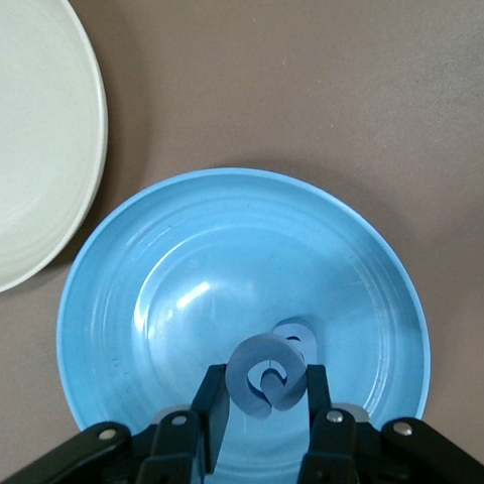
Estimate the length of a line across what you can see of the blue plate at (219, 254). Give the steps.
Actual size ≈ 18.4 cm
Opposite edges: (60, 302), (416, 295)
Size in the image = √((416 - 60)² + (302 - 295)²) = 356 px
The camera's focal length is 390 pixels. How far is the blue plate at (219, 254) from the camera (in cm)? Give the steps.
Depth = focal length × actual size / size in the image = 390 × 18.4 / 356 = 20.2 cm
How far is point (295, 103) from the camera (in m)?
0.207
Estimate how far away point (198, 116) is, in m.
0.214
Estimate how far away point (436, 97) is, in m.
0.199
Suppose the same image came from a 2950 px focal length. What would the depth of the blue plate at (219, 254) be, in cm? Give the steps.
Depth = focal length × actual size / size in the image = 2950 × 18.4 / 356 = 152.5 cm
